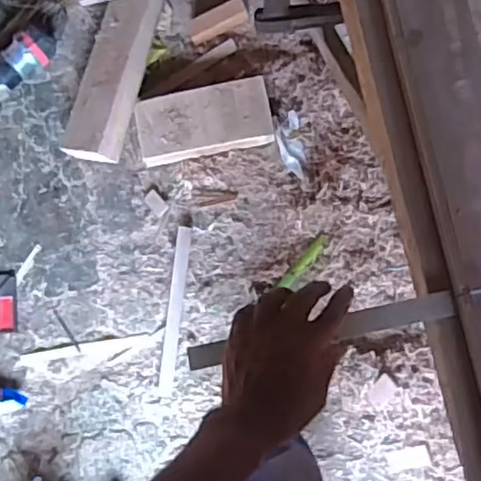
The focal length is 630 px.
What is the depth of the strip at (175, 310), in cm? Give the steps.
Edge pixels: (185, 225), (164, 397)
Physical size ≈ 35.2 cm
Apparent size = √((185 − 164)² + (397 − 225)²) = 173 px
Depth = focal length × physical size / apparent size = 630 × 35.2 / 173 = 128.2 cm
